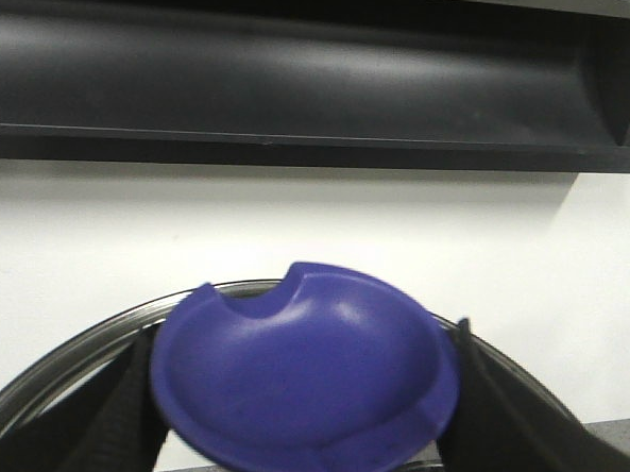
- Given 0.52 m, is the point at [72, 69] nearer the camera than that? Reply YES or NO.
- YES
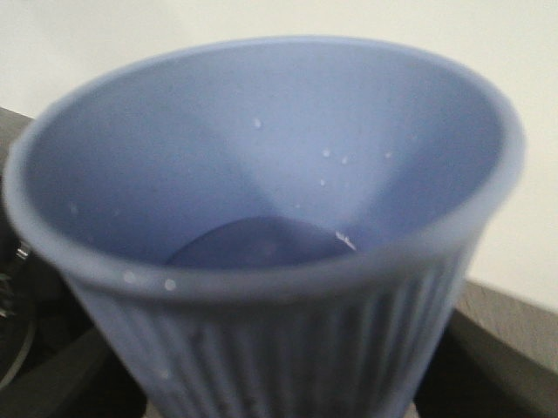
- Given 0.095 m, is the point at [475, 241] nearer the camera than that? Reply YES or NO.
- NO
